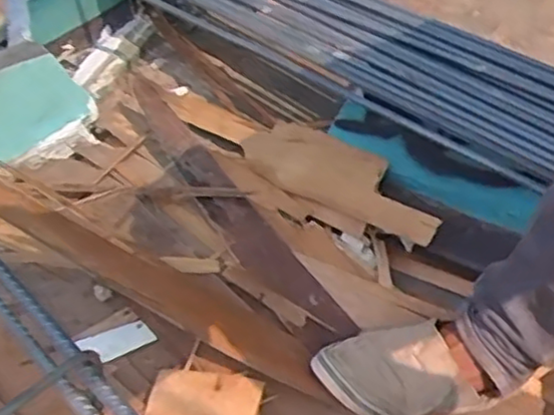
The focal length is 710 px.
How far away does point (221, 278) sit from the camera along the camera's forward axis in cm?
79.8

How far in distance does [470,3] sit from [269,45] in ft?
1.256

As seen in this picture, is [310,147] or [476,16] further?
[476,16]

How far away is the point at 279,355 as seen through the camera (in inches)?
28.31

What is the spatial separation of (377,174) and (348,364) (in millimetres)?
256

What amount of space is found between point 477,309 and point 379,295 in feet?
0.527

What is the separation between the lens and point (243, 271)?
0.820 meters

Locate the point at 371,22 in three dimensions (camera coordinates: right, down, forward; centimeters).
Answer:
(12.1, -23.7, 91.6)

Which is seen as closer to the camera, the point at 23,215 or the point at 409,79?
the point at 23,215

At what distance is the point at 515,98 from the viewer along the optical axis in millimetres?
806

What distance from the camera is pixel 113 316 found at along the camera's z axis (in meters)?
0.773

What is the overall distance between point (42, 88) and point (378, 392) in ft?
2.171

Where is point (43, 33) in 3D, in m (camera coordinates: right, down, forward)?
(-0.370, -0.276, 1.118)

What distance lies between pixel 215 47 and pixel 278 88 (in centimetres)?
12.1

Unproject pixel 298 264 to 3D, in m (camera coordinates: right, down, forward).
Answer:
(0.026, 0.068, 0.855)

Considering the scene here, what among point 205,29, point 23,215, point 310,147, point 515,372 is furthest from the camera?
point 205,29

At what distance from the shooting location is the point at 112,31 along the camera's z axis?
1181mm

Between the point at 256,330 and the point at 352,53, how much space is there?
361mm

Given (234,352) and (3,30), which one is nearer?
(234,352)

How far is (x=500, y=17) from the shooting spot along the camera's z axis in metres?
1.217

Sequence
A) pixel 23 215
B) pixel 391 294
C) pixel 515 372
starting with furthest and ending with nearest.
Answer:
pixel 391 294 → pixel 515 372 → pixel 23 215

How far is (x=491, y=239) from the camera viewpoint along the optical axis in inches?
33.95

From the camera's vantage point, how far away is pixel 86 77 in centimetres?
113.7
